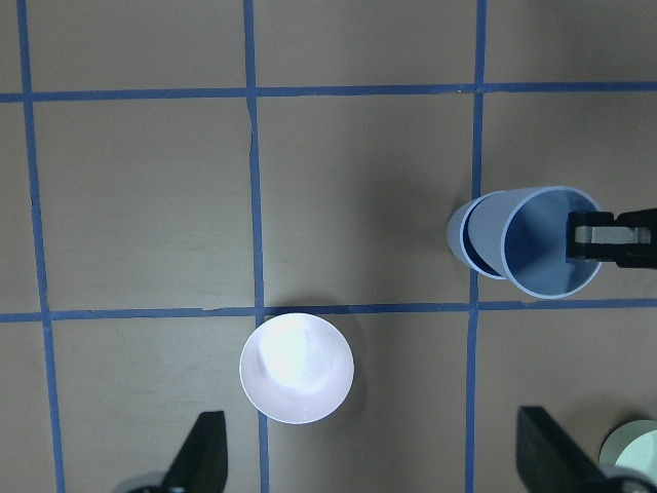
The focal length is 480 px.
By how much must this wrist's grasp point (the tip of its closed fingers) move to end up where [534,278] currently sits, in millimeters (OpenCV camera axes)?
(153, -33, 227)

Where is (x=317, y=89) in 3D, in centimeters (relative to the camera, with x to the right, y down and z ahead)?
(-1.4, -17.0, 51.0)

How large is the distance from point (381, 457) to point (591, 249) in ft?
1.247

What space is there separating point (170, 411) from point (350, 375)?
0.714 feet

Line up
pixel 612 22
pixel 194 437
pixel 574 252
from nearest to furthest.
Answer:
pixel 194 437, pixel 574 252, pixel 612 22

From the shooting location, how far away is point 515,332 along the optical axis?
54.0 centimetres

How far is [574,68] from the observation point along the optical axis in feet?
1.667

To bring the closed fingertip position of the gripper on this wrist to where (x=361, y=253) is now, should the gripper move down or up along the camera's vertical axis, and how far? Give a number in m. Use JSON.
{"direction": "up", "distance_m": 0.052}

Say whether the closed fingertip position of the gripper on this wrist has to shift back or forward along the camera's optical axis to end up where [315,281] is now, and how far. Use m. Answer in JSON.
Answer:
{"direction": "forward", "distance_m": 0.373}

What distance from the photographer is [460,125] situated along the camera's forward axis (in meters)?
0.514

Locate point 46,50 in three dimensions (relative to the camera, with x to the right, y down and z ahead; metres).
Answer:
(-0.303, -0.210, 0.504)

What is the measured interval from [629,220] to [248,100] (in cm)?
38.1

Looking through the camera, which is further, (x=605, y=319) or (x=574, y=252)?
(x=605, y=319)

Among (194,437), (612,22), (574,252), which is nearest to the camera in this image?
(194,437)

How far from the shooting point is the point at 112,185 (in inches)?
20.48

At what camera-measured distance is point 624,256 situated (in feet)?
0.901

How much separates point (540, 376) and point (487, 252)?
0.248 meters

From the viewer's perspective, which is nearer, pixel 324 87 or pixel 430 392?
pixel 324 87

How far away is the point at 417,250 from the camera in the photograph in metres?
0.529

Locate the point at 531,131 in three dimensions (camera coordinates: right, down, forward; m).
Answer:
(0.216, -0.126, 0.515)

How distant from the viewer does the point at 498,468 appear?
1.831 feet

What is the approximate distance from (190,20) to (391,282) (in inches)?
13.97

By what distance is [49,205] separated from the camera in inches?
20.57

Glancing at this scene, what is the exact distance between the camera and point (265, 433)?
1.812ft

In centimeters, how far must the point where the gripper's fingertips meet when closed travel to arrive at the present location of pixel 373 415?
41.4

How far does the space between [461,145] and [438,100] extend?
54 millimetres

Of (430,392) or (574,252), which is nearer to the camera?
(574,252)
